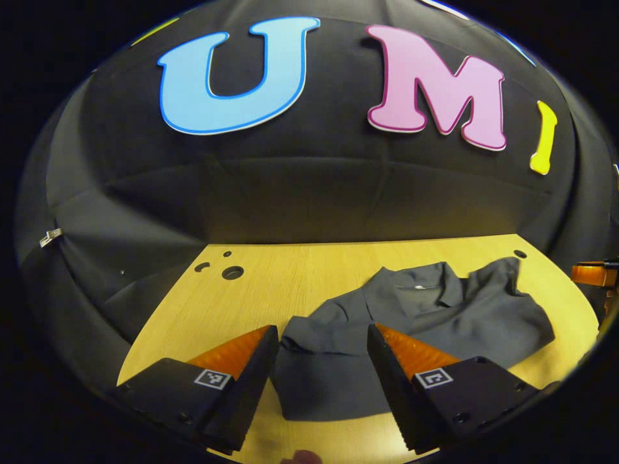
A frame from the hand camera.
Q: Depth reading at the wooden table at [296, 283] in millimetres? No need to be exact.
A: roughly 401 mm
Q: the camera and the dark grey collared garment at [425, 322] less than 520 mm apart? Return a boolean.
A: true
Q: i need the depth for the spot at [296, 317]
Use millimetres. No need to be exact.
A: roughly 294 mm
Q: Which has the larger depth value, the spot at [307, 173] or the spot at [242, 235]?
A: the spot at [242, 235]
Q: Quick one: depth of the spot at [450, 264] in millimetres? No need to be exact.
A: roughly 410 mm
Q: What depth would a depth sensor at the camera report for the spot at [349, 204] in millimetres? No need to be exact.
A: roughly 438 mm
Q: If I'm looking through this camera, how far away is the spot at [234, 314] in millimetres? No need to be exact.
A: roughly 325 mm
